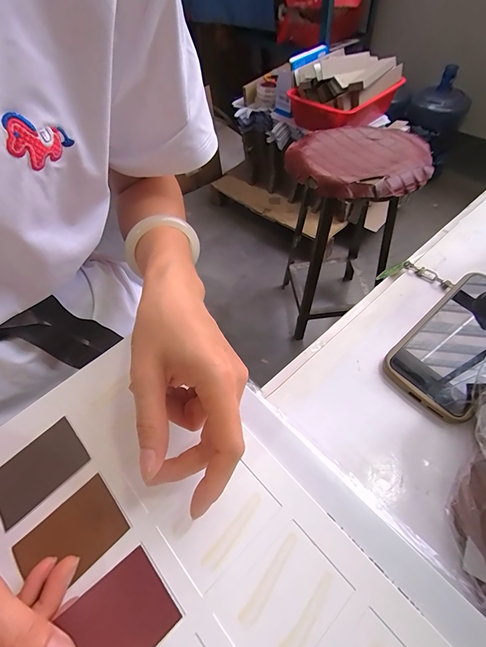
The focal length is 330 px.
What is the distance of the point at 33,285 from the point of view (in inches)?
10.32

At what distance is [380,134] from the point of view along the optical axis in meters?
0.863

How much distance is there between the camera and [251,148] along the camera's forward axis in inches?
60.11

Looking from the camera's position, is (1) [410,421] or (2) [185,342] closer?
(2) [185,342]

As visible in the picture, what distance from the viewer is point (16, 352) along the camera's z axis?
0.279m

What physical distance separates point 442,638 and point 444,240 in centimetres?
40.0

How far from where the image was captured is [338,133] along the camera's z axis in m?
0.890

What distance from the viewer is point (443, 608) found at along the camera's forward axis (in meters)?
0.189

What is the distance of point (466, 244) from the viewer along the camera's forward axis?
407 mm

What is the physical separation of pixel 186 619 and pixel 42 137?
0.297 m

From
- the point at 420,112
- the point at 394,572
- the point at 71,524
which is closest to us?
the point at 394,572

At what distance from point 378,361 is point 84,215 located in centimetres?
28.7

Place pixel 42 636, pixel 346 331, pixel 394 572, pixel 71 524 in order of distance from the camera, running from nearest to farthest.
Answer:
pixel 42 636
pixel 394 572
pixel 71 524
pixel 346 331

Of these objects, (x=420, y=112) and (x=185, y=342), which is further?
(x=420, y=112)

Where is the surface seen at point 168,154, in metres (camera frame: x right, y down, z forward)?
(-0.067, -0.153, 0.294)

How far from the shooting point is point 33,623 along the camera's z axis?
0.559 feet

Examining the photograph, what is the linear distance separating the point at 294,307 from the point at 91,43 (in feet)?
3.861

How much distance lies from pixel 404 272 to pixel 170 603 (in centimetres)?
37.4

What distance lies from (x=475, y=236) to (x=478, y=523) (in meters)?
0.338

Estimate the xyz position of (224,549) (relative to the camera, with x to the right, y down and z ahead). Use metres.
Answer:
(-0.012, 0.148, 0.212)

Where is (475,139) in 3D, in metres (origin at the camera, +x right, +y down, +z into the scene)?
(1.128, -0.890, 1.576)

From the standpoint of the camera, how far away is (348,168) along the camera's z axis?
799mm

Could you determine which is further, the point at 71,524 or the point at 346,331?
the point at 346,331
